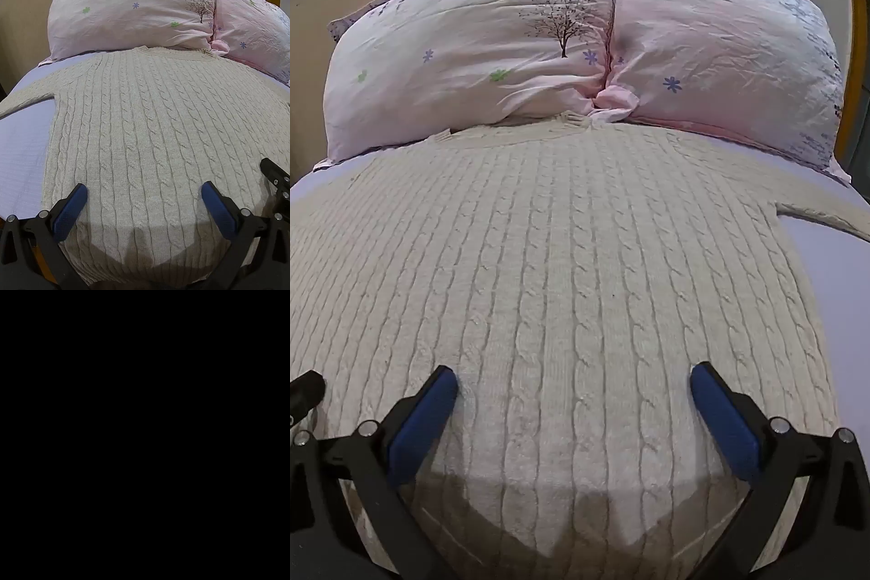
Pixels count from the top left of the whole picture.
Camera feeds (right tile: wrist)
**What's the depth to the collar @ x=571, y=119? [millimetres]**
277 millimetres

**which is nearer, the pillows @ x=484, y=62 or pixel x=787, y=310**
Pixel x=787, y=310

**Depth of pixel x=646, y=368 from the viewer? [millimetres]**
106 millimetres

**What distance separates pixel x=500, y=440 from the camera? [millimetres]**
89 millimetres

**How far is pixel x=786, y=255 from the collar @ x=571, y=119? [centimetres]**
26.0 centimetres

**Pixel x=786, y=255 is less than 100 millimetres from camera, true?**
Nope

